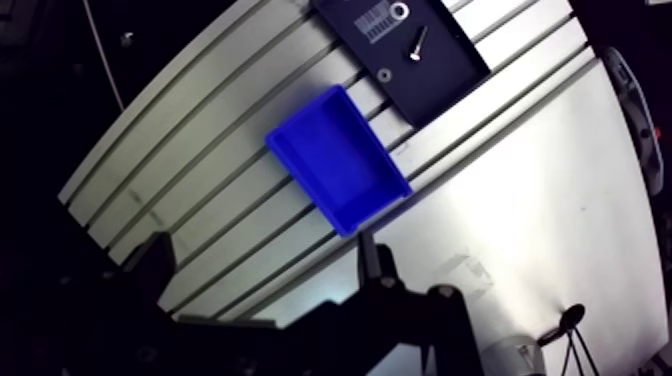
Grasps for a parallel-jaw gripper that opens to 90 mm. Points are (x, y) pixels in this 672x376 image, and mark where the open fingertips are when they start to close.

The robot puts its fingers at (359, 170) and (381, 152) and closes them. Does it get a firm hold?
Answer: No

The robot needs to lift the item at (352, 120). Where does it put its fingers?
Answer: [[286, 173], [322, 175]]

